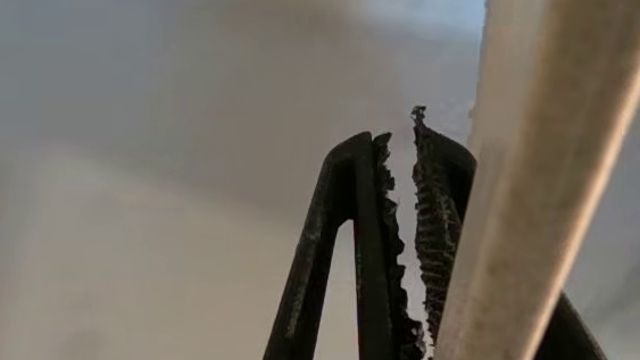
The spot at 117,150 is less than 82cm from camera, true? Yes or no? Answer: yes
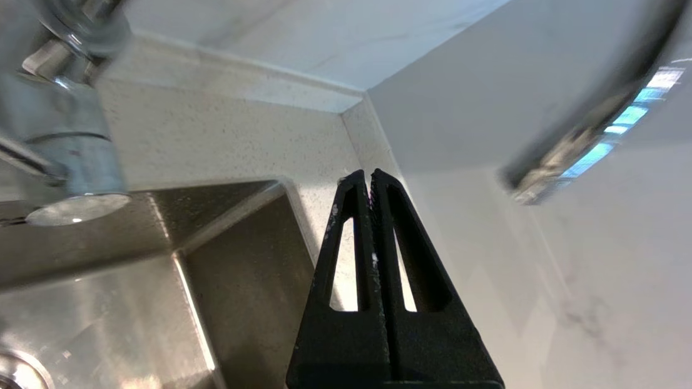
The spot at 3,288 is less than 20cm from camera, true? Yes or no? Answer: no
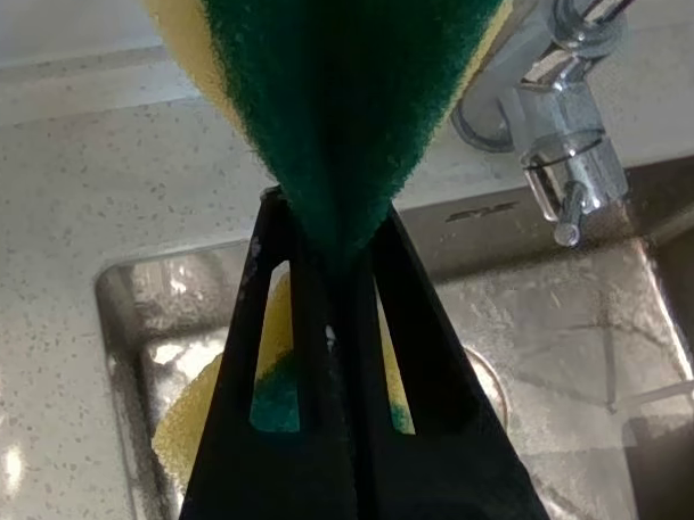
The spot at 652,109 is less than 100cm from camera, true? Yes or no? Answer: yes
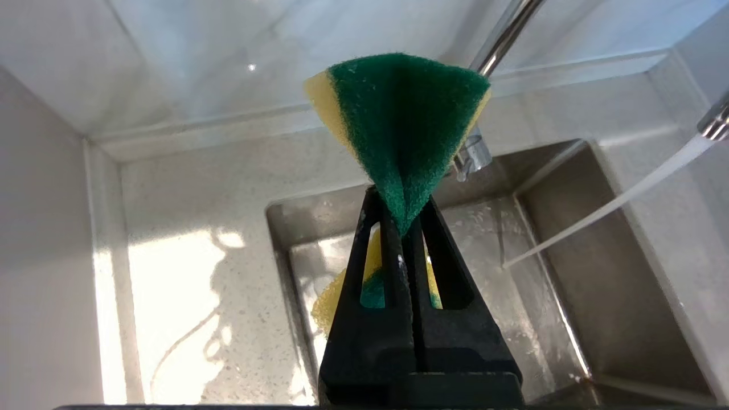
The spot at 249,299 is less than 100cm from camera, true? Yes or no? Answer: yes
